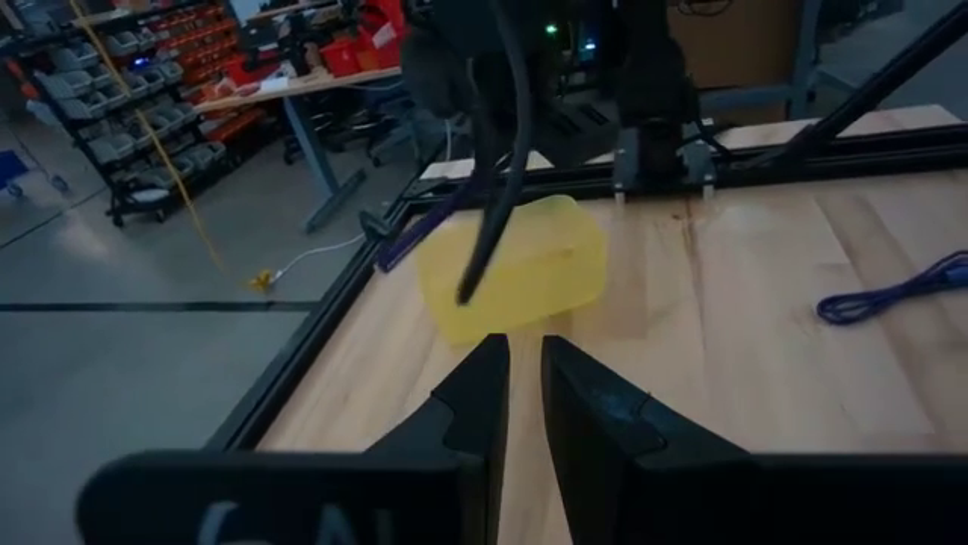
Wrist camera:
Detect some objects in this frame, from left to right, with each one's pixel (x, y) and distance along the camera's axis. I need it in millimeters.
- gray storage bin: [65, 84]; 3206 mm
- gray storage bin: [74, 56]; 3259 mm
- gray storage bin: [94, 105]; 3311 mm
- gray storage bin: [100, 76]; 3359 mm
- gray storage bin: [108, 149]; 3394 mm
- gray storage bin: [115, 97]; 3396 mm
- gray storage bin: [120, 43]; 3410 mm
- gray storage bin: [138, 87]; 3477 mm
- gray storage bin: [147, 38]; 3524 mm
- gray storage bin: [155, 79]; 3537 mm
- gray storage bin: [171, 70]; 3602 mm
- yellow extension cord: [262, 282]; 2363 mm
- wooden workbench: [313, 82]; 2223 mm
- red storage bin: [341, 58]; 2075 mm
- yellow plastic bin: [549, 258]; 469 mm
- wooden workbench: [705, 308]; 455 mm
- cardboard box: [752, 43]; 1785 mm

